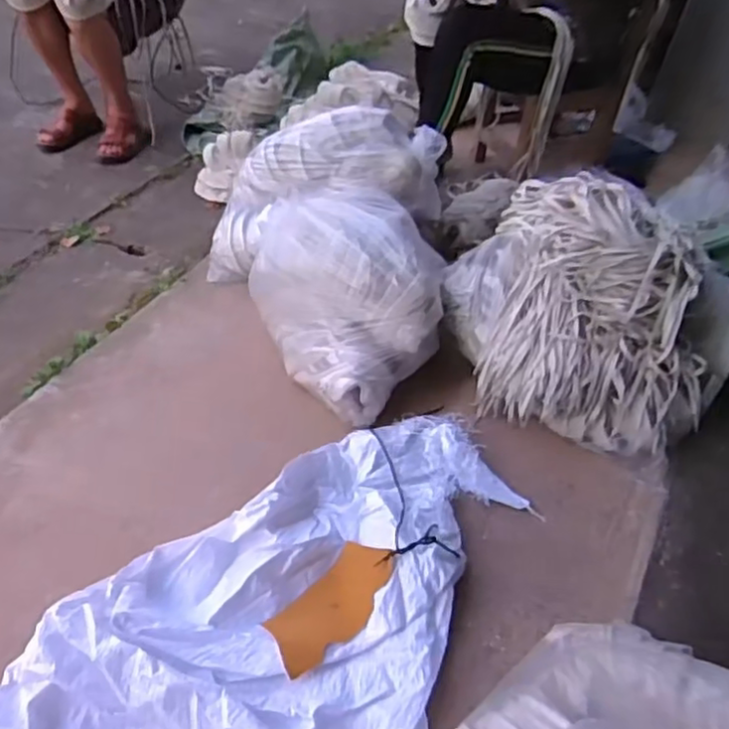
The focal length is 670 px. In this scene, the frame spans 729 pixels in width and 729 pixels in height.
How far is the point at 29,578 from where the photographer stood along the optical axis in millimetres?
1003

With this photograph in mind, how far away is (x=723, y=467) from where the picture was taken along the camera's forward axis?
139.1 centimetres

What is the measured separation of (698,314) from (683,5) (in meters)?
1.291

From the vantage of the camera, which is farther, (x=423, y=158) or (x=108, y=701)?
(x=423, y=158)

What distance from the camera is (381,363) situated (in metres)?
1.291

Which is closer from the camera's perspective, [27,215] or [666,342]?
[666,342]

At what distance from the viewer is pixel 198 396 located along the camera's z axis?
1336 millimetres

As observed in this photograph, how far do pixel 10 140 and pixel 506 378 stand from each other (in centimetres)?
202.8

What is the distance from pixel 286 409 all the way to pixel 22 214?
4.004ft

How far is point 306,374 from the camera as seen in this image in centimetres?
135.3

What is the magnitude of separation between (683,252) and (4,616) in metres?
1.308

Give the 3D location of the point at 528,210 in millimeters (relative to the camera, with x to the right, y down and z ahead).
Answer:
(311, -288, 1425)

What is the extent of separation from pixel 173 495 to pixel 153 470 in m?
0.079

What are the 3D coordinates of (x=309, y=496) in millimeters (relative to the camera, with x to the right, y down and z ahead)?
(-99, 233, 1141)

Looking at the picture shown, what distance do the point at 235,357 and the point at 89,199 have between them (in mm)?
1032

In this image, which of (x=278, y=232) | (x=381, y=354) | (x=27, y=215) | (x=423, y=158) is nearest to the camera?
(x=381, y=354)

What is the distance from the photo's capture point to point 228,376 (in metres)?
1.394

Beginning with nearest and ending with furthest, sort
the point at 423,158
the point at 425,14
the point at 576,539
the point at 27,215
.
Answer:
the point at 576,539
the point at 423,158
the point at 425,14
the point at 27,215

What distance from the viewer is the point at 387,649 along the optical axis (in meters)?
0.906

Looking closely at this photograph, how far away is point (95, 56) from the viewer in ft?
7.353

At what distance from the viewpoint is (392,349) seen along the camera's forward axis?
129.3 cm

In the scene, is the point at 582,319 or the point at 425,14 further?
the point at 425,14

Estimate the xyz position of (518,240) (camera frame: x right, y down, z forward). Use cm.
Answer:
(28.8, -22.5, 139.0)
